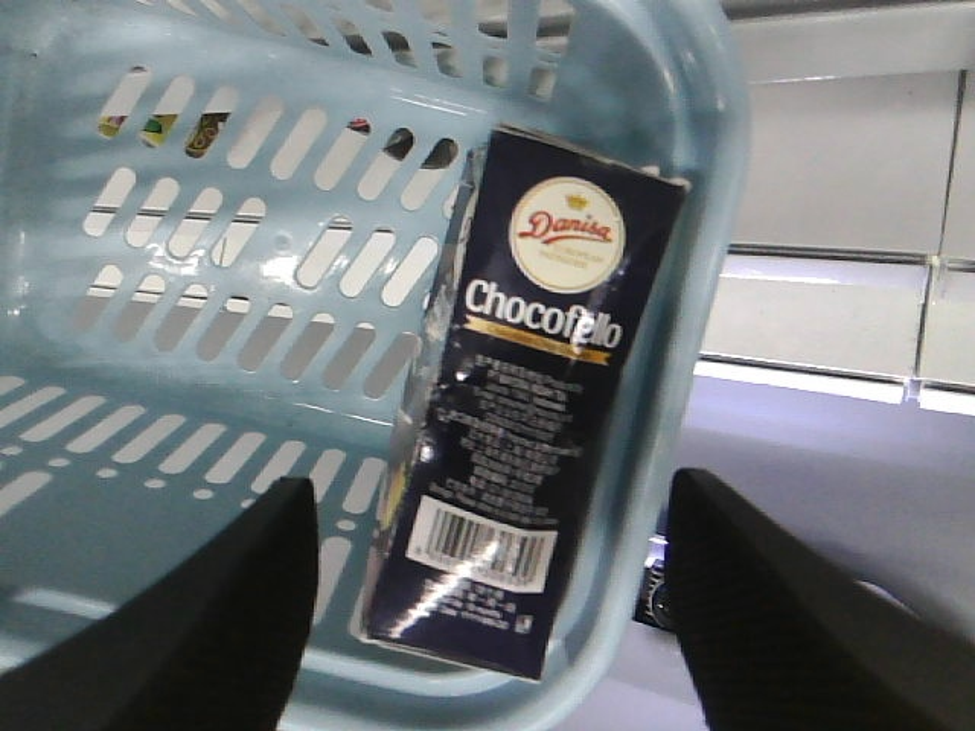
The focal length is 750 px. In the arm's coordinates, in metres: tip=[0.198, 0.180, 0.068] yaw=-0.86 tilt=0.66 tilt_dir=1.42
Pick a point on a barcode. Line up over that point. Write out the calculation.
Barcode: pixel (479, 545)
Spot straight below the gripper: (562, 512)
Error right in the picture ≈ -0.017 m
Error up in the picture ≈ -0.007 m
Picture right, in the arm's axes = (cos(yaw), sin(yaw)) = (cos(-0.86), sin(-0.86)) = (0.652, -0.758)
Picture up, in the arm's axes = (-sin(yaw), cos(yaw)) = (0.758, 0.652)
Move = error right × picture right + error up × picture up = -0.017 × (0.652, -0.758) + (-0.007) × (0.758, 0.652) = (-0.016, 0.008) m
Goal = tip + move = (0.198, 0.180) + (-0.016, 0.008) = (0.182, 0.188) m
Distance to move = √((-0.016)² + 0.008²) = 0.018 m
Lined up before the move (within 0.02 m)? 0.018 < 0.02, so yes
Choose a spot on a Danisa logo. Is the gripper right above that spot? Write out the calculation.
Danisa logo: pixel (567, 229)
Spot straight below the gripper: (562, 512)
Error right in the picture ≈ 0.007 m
Error up in the picture ≈ 0.053 m
Picture right, in the arm's axes = (cos(yaw), sin(yaw)) = (cos(-0.86), sin(-0.86)) = (0.652, -0.758)
Picture up, in the arm's axes = (-sin(yaw), cos(yaw)) = (0.758, 0.652)
Move = error right × picture right + error up × picture up = 0.007 × (0.652, -0.758) + 0.053 × (0.758, 0.652) = (0.045, 0.029) m
Goal = tip + move = (0.198, 0.180) + (0.045, 0.029) = (0.243, 0.209) m
Distance to move = √(0.045² + 0.029²) = 0.054 m
Lined up (within 0.02 m)? 0.054 ≥ 0.02, so no
